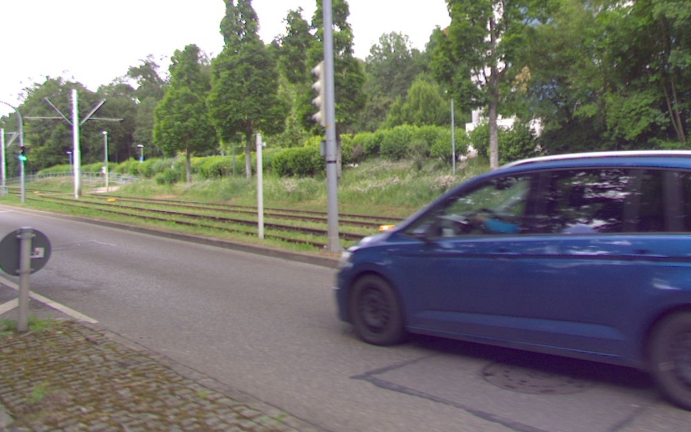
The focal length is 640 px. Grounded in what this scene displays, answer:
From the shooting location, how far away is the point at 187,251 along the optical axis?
47.2ft

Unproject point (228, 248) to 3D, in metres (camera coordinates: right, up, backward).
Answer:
(-2.34, -0.61, -13.70)

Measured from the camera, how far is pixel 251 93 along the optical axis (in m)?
35.4

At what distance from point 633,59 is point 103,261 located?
17569 mm

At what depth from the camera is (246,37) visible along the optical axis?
3622cm

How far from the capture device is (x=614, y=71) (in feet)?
76.9

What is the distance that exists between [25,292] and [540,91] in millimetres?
19356

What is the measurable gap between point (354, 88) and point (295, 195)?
19.3 feet

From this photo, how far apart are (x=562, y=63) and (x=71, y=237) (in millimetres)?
17090

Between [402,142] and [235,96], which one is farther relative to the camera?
[235,96]

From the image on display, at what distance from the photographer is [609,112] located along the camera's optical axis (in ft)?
68.6

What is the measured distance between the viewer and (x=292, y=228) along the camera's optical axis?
2057 cm

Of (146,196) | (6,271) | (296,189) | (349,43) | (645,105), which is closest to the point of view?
(6,271)

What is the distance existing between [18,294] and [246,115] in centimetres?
2656

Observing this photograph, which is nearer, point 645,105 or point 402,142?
point 645,105

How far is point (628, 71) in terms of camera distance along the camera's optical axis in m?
20.2

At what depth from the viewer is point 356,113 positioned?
96.6ft

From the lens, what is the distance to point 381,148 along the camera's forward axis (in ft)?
116

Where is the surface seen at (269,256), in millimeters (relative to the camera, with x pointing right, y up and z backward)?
(-1353, -698, -12190)

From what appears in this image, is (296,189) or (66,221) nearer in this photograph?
(66,221)

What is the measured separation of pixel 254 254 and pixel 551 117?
14.5 m

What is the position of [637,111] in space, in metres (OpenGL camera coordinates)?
(9.81, 3.38, -20.17)

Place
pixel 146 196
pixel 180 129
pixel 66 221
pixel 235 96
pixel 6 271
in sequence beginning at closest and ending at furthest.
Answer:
pixel 6 271 → pixel 66 221 → pixel 235 96 → pixel 180 129 → pixel 146 196
